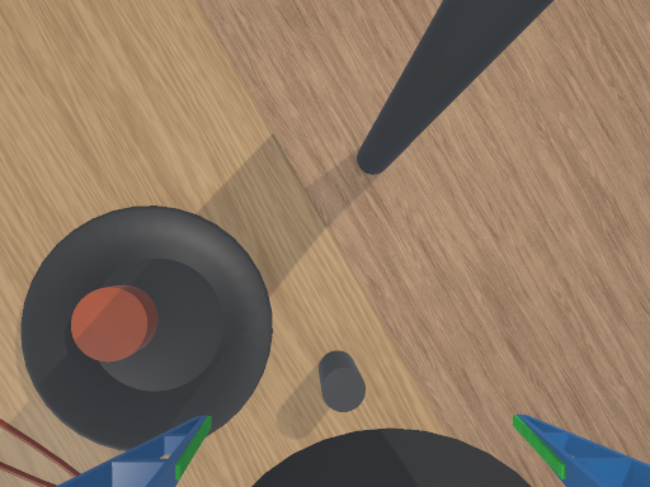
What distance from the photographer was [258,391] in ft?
1.045

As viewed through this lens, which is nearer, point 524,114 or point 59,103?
point 59,103

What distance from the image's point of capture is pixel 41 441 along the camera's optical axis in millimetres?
308

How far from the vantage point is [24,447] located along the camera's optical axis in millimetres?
307

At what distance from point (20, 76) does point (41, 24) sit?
0.141 ft

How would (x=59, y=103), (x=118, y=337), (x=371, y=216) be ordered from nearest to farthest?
(x=118, y=337), (x=59, y=103), (x=371, y=216)

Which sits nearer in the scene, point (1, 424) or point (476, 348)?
point (1, 424)

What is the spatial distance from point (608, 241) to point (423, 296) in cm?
55.4

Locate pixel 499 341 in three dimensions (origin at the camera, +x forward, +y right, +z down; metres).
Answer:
(1.146, 0.482, 0.272)

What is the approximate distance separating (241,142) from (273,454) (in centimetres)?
24.2

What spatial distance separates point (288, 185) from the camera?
324 mm

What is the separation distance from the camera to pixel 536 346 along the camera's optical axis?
1152 millimetres

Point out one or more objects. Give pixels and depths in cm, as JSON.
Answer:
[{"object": "cylinder", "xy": [340, 382], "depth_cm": 27.4}, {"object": "cap", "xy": [113, 322], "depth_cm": 28.8}, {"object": "plate", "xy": [187, 343], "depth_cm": 31.2}]

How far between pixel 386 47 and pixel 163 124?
0.990 metres

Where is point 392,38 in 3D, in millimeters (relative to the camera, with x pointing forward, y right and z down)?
(1150, 188, -569)

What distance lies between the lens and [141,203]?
31.7 centimetres

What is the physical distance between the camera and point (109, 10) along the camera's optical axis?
1.048ft

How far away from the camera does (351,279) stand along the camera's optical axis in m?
0.325
